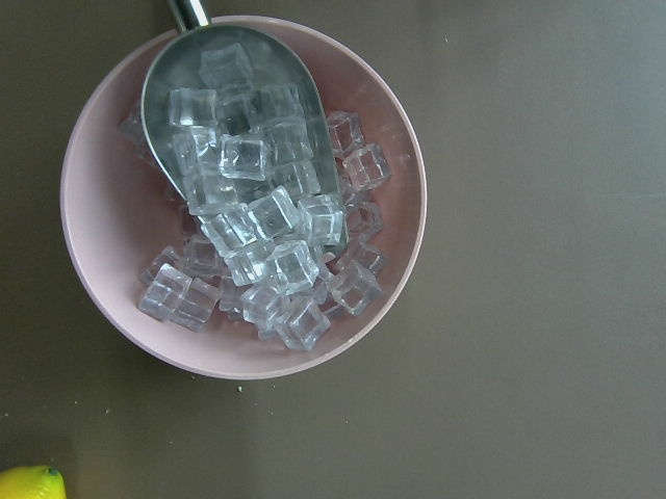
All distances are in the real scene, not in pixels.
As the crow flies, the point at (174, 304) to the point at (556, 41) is 33.6 cm.
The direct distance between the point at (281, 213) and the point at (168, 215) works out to 11.0 cm.
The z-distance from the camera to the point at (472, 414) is 36.4 cm.
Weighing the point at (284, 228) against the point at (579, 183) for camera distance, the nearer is the point at (284, 228).
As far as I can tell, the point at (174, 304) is 29.3 cm from the camera.
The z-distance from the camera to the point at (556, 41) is 36.5 cm.
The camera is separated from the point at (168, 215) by 33.5 cm.
